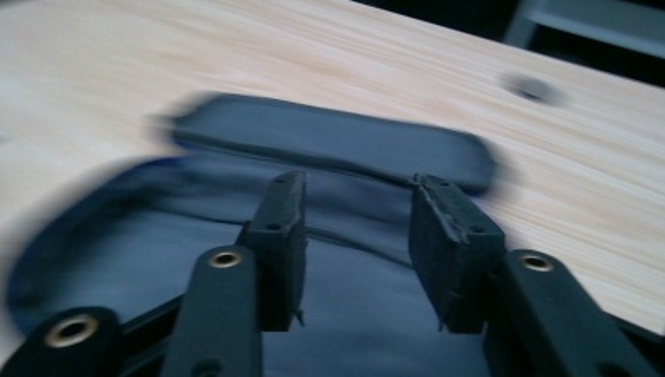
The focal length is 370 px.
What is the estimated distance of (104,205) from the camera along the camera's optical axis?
0.715 feet

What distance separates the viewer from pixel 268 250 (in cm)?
7.3

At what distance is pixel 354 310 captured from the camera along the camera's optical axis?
0.18 meters

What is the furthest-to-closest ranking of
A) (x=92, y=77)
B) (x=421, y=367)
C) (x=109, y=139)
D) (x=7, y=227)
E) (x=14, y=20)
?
(x=14, y=20) → (x=92, y=77) → (x=109, y=139) → (x=7, y=227) → (x=421, y=367)

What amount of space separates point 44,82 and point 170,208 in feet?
0.66

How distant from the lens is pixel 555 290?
0.200ft

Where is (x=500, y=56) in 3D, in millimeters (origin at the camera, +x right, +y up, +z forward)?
(183, 145, 398)

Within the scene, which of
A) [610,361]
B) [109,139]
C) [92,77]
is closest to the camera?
[610,361]

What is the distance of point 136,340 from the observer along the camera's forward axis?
2.37 inches

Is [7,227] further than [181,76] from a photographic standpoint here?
No

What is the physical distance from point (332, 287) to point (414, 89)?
0.22 meters

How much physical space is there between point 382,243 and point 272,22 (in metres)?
0.32

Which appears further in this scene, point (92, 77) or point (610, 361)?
point (92, 77)

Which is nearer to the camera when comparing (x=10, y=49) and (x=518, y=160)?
(x=518, y=160)

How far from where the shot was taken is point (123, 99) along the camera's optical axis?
0.30 m

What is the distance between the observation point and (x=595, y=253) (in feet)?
0.73

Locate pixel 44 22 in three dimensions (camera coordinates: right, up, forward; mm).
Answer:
(-301, 174, 377)

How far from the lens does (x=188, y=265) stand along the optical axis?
189 mm

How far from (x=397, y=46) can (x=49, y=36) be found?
1.166 feet

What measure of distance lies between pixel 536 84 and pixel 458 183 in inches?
7.29

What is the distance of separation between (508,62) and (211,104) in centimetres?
30.8

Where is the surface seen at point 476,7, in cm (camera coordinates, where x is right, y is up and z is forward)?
(54.6, 68.5, 137.9)

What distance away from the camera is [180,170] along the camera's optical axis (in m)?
0.23
